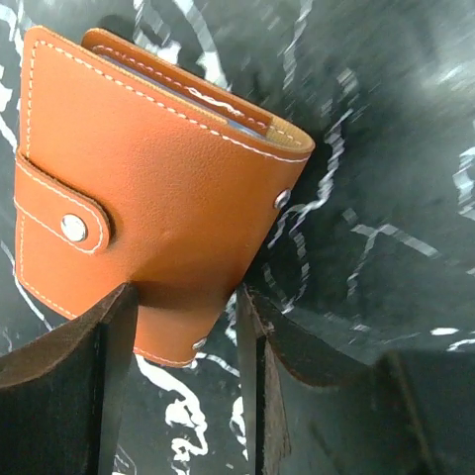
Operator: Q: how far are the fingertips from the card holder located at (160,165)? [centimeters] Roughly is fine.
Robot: 5 cm.
